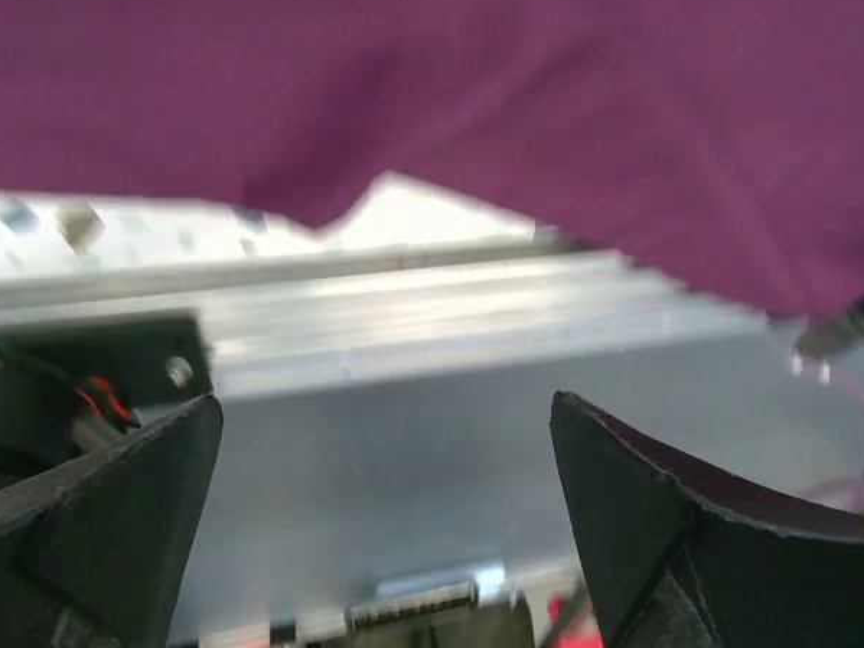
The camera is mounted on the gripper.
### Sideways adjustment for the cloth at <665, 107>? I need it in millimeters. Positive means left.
-139

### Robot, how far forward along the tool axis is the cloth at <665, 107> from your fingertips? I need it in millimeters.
190

